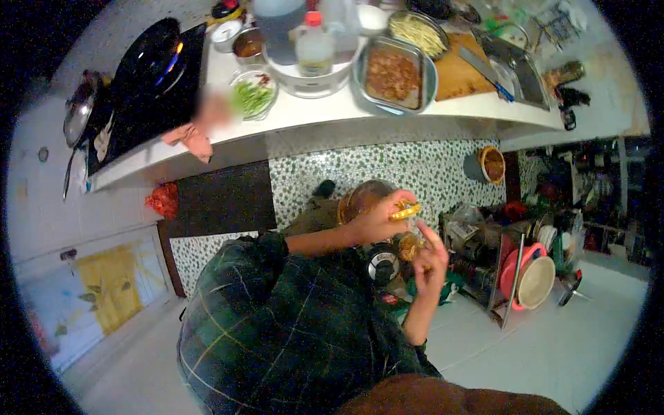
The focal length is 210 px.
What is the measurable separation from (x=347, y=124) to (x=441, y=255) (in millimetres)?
1113

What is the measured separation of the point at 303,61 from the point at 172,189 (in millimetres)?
1259

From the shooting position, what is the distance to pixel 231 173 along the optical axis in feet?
4.27

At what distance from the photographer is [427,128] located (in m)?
1.36

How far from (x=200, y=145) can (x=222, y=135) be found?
0.08 m

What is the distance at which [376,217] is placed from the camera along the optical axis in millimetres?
338

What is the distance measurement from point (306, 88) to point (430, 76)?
1.196ft

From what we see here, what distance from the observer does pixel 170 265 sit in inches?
49.08

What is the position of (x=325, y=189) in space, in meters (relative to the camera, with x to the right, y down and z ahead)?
(-0.049, -0.082, 1.352)

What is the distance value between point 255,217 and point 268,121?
963mm

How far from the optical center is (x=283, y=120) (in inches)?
23.67

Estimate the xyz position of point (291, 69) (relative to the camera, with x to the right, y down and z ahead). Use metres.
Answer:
(-0.107, -0.337, 0.461)

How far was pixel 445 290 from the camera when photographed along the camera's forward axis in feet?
3.48

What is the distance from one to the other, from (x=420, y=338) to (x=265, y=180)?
1234 millimetres

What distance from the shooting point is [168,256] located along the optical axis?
123.7 cm

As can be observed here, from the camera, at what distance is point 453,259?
113.4 cm

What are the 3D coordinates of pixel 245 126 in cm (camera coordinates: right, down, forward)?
(-27.1, -23.5, 59.1)

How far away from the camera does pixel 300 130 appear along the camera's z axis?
4.278 ft
